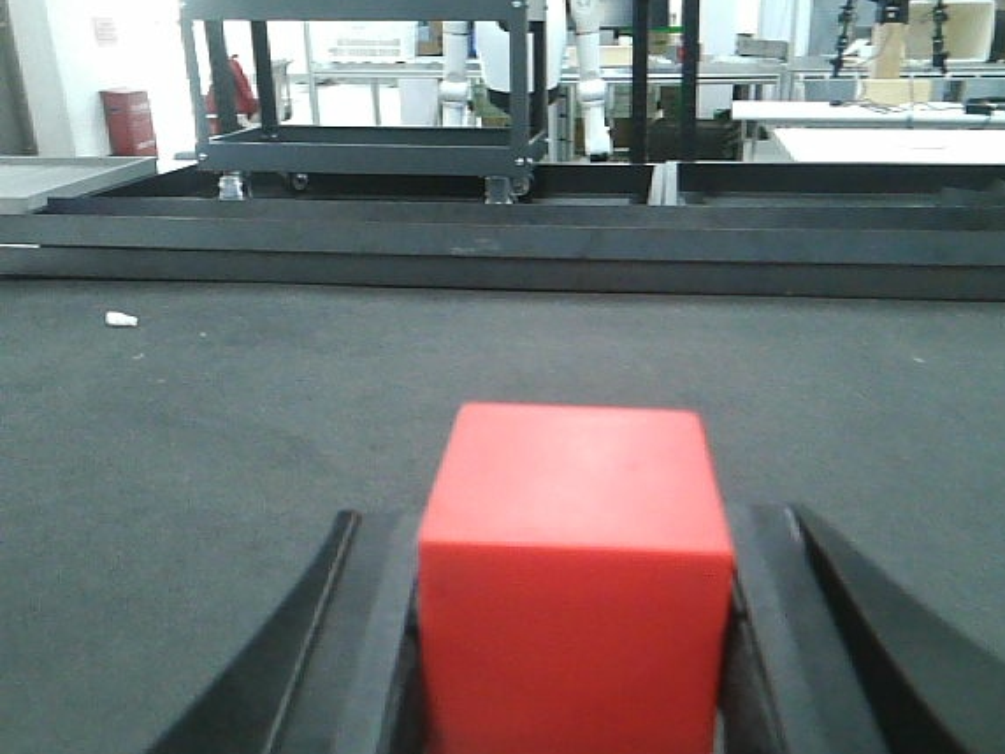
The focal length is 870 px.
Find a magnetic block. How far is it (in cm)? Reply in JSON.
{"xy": [578, 589], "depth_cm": 8.9}
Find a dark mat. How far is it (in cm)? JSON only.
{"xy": [879, 394], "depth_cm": 72.9}
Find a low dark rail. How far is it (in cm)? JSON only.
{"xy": [563, 253], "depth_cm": 98.2}
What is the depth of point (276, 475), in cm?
62.1
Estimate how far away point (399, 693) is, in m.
0.083
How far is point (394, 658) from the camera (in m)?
0.085
